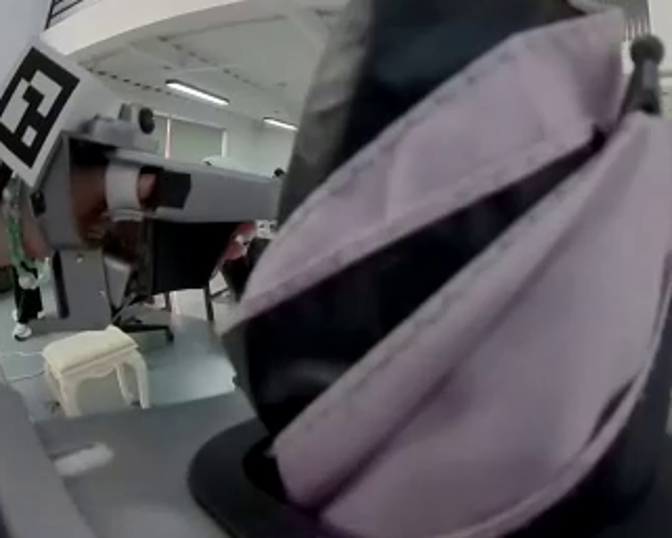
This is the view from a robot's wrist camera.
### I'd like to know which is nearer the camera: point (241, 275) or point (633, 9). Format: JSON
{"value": "point (633, 9)"}

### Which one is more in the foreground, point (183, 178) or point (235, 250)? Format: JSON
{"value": "point (183, 178)"}

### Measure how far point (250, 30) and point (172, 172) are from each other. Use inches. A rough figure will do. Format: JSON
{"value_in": 143}

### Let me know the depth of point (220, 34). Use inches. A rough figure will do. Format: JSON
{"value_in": 117}

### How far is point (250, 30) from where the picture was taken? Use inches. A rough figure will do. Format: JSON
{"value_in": 111}

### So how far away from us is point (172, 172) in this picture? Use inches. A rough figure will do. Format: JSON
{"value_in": 7}

